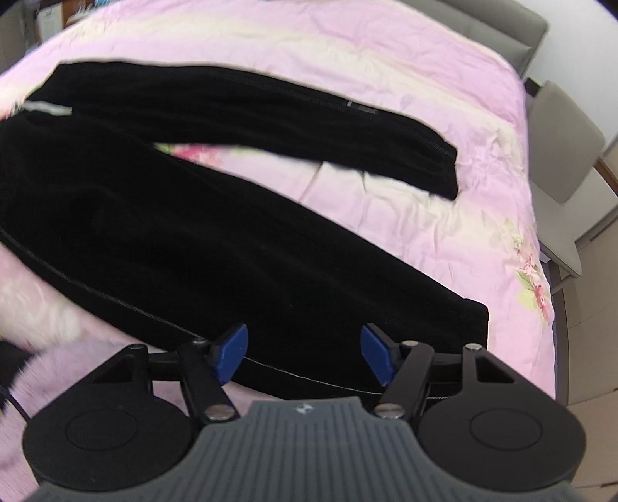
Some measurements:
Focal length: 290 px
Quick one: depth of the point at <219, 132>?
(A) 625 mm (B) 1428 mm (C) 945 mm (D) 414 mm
D
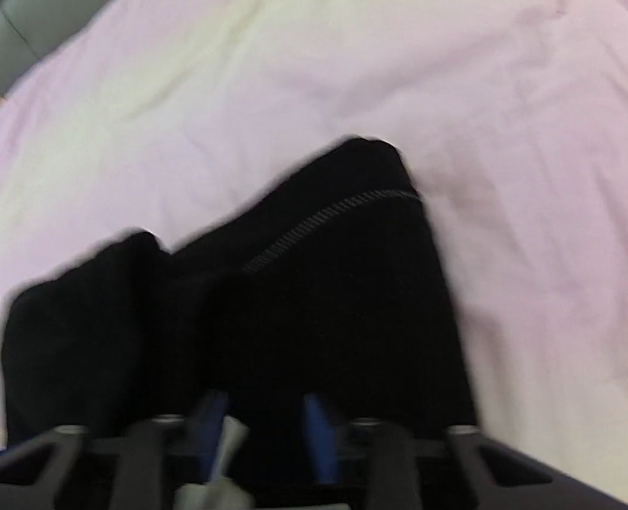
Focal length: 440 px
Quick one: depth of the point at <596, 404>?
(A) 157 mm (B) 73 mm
A
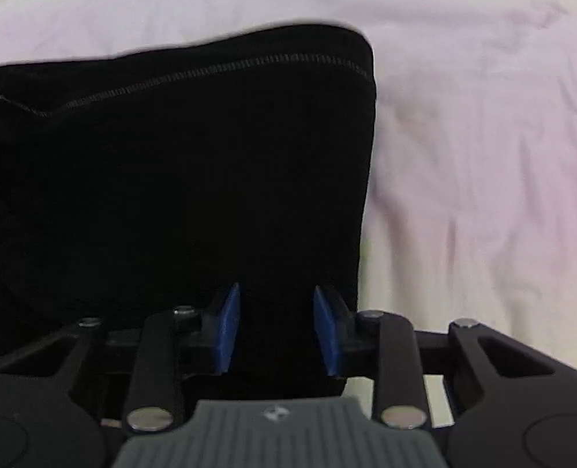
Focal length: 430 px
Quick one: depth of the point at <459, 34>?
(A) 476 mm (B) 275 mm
B
